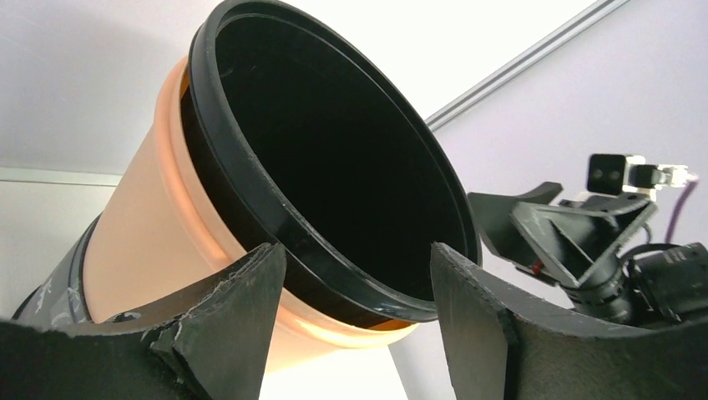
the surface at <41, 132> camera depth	46.0cm.
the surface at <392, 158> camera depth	33.8cm.
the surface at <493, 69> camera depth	78.3cm.
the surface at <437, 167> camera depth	32.8cm.
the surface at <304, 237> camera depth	15.6cm.
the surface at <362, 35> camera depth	54.4cm.
